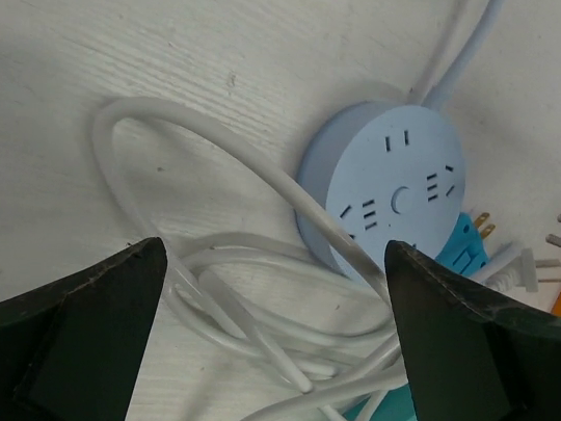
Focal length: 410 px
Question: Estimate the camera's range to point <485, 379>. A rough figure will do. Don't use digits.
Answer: seventy-four millimetres

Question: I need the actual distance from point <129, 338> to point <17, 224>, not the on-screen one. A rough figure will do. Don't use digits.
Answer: seventy-nine millimetres

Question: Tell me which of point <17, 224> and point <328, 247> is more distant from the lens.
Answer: point <328, 247>

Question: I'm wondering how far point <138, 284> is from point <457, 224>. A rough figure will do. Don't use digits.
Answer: two hundred twelve millimetres

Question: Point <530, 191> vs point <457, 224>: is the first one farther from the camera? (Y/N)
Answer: Y

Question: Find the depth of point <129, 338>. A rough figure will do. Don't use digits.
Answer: one hundred twenty millimetres

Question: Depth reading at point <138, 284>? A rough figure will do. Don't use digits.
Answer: one hundred twenty-seven millimetres

